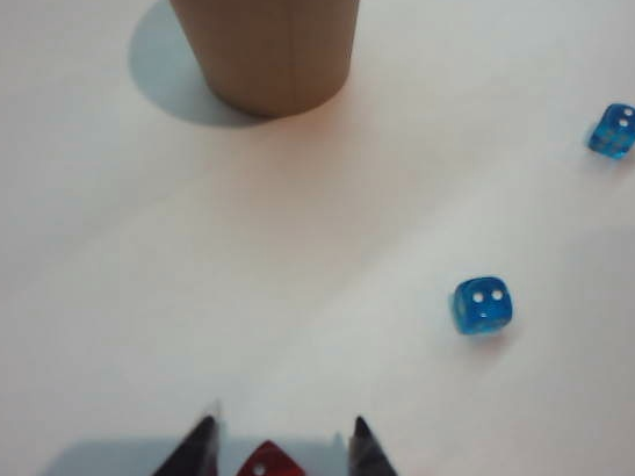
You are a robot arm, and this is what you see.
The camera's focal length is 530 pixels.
the paper cup near 264,19 range from camera	13 centimeters
the spot at 483,184 distance to camera	16 centimeters
the spot at 243,221 camera distance	16 centimeters
measured depth of the spot at 132,74	19 centimeters
nearer item, the spot at 333,440 vs the spot at 276,180	The spot at 333,440
d(the paper cup near 264,19, the spot at 483,184)	8 centimeters
the spot at 614,137 range from camera	15 centimeters
the spot at 95,298 camera range	15 centimeters
